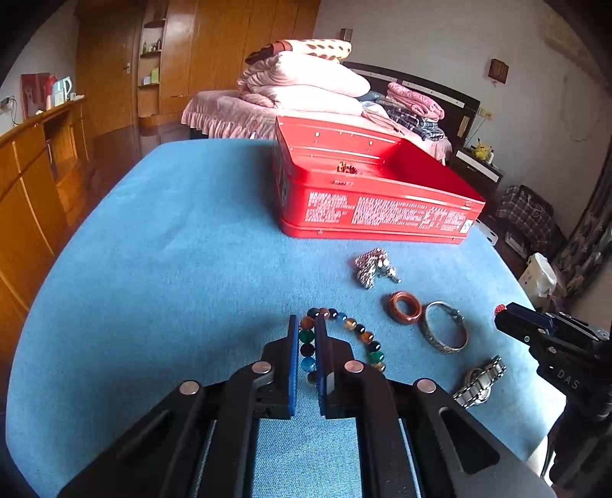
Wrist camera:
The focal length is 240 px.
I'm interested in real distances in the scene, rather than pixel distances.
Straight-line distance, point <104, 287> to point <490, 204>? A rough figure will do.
98 inches

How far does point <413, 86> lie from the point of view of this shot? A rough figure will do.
74 inches

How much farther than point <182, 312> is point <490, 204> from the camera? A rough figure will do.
60 inches

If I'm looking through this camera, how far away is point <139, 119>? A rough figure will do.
87 inches

